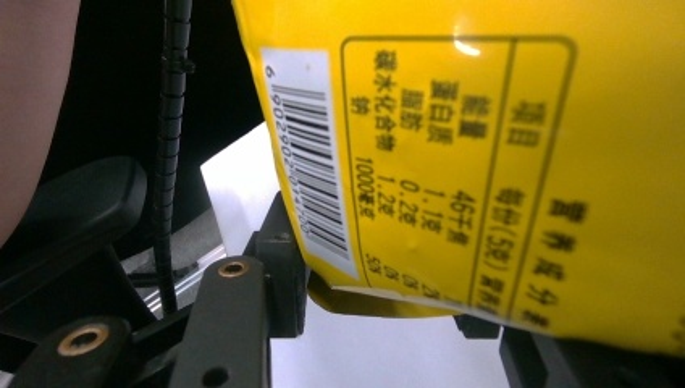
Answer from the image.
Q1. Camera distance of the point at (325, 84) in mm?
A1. 56

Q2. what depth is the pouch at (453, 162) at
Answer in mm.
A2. 51

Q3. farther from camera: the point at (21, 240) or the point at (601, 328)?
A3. point at (21, 240)

